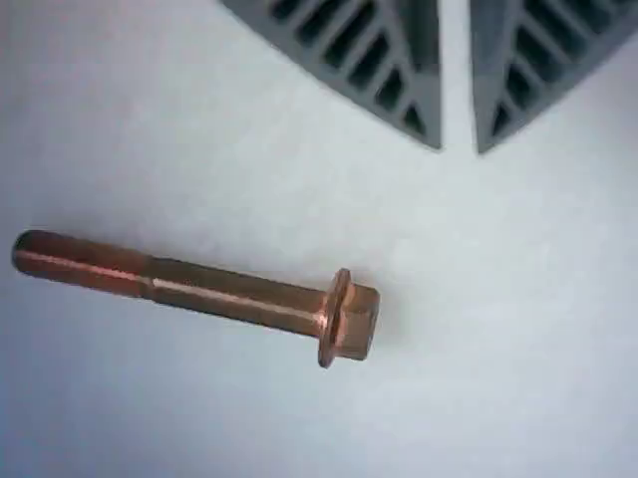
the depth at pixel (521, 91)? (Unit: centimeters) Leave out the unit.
7.0
